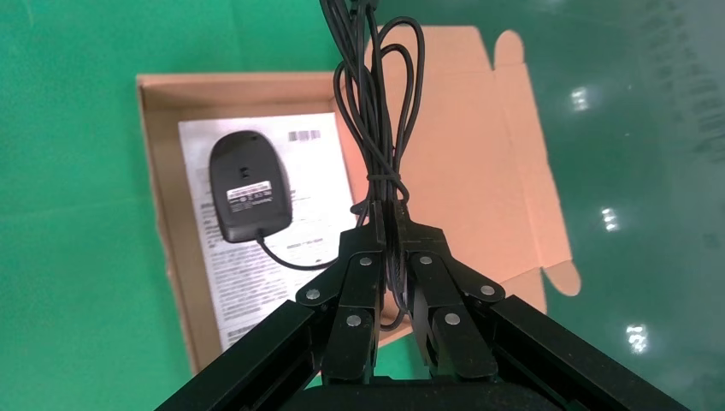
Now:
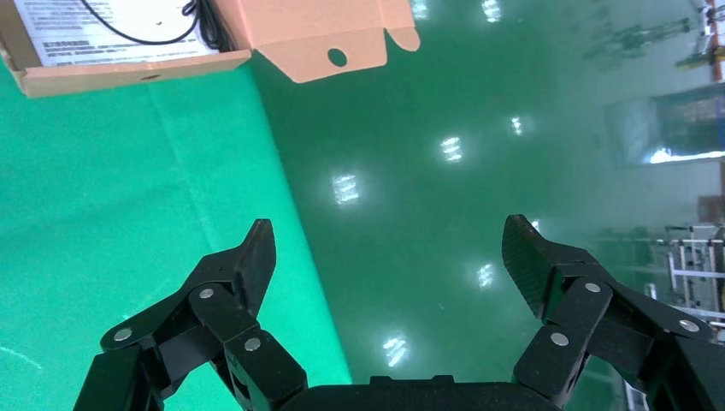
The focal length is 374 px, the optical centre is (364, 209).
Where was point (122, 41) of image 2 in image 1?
hidden
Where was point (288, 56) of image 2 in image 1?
hidden
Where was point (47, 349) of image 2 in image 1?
out of view
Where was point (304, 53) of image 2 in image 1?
hidden
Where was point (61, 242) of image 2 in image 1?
out of view
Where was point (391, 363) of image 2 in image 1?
out of view
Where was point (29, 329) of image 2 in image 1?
out of view
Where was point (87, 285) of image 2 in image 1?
out of view
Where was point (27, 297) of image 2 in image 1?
out of view
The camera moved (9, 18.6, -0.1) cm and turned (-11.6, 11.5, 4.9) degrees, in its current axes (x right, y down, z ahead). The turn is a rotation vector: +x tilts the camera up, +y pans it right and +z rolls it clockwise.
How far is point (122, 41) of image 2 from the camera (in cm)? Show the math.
Match in image 1: hidden, so can't triangulate
Depth by eye: about 33.1 cm
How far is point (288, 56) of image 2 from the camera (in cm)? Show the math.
Match in image 1: hidden, so can't triangulate
Depth by eye: about 36.8 cm
